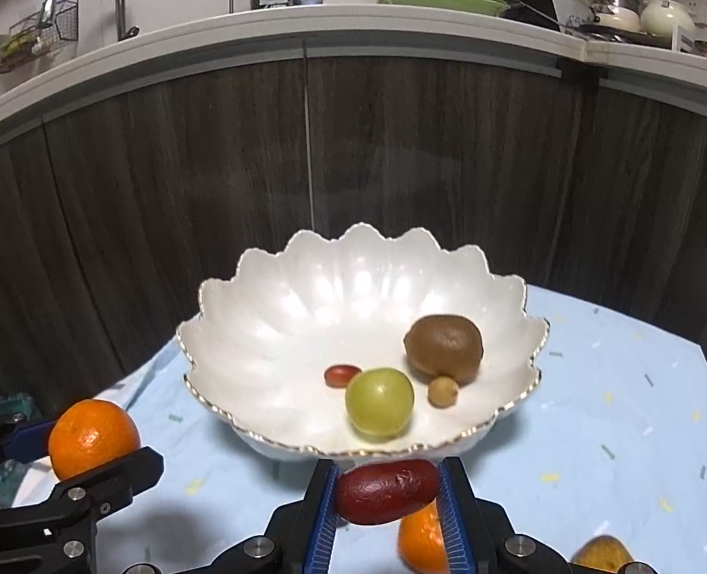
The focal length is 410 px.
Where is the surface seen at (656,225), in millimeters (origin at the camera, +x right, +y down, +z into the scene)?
(408, -106, 443)

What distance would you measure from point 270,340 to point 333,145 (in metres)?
0.321

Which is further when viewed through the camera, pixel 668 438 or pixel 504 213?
pixel 504 213

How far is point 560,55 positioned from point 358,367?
0.568m

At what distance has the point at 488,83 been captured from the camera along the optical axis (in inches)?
21.15

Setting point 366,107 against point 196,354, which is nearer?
point 196,354

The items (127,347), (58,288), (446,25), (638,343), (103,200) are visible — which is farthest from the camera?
(127,347)

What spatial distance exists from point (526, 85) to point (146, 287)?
26.78 inches

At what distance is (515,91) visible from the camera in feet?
1.794

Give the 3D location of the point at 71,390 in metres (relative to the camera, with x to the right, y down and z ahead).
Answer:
(-0.590, 0.180, 0.672)

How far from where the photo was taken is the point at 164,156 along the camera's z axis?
1.698 feet

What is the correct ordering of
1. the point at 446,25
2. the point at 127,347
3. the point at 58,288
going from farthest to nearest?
the point at 127,347 → the point at 58,288 → the point at 446,25

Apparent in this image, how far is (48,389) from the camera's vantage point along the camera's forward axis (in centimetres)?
65.9

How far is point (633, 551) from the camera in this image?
17.3cm

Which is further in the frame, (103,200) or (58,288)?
(58,288)

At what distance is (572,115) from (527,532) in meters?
0.641

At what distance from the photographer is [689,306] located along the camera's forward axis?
390 mm

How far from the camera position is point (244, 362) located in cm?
33.0

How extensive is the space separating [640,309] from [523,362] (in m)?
0.365

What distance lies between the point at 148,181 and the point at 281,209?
8.16 inches

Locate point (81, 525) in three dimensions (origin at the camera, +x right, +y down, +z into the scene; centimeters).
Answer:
(-9.2, 7.1, 9.4)

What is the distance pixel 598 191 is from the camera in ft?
1.836

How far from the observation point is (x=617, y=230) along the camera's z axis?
0.525 meters
